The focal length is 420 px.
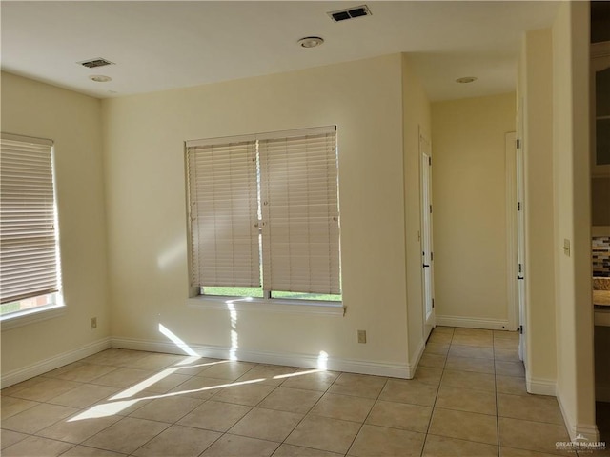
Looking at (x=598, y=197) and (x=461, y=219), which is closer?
(x=598, y=197)

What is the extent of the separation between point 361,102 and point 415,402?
96.0 inches

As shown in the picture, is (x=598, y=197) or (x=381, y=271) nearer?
(x=598, y=197)

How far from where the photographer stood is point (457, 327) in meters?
5.10

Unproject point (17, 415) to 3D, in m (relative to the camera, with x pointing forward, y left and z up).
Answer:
(3.12, 2.13, -1.39)

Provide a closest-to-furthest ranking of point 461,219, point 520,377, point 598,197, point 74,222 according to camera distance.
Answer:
1. point 598,197
2. point 520,377
3. point 74,222
4. point 461,219

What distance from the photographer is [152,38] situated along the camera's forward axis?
2988 mm

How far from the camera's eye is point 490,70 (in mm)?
3938

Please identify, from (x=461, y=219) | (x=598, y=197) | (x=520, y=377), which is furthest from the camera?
(x=461, y=219)

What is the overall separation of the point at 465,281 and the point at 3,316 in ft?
15.6

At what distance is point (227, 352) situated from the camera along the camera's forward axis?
13.6 ft

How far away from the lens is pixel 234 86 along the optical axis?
404 centimetres

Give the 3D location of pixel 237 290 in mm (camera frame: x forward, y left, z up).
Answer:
(4301, 686, -638)

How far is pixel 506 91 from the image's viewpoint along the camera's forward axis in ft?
15.5

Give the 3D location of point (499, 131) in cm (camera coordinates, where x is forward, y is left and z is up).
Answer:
(486, -225, 112)

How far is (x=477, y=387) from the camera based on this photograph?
132 inches

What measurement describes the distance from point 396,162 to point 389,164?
57 mm

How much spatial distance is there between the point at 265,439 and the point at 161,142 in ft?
10.0

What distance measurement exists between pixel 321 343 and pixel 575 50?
284 centimetres

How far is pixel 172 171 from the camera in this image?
432 cm

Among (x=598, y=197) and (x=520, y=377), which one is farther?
(x=520, y=377)

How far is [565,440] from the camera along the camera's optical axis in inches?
99.8

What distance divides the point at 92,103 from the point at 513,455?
484 cm
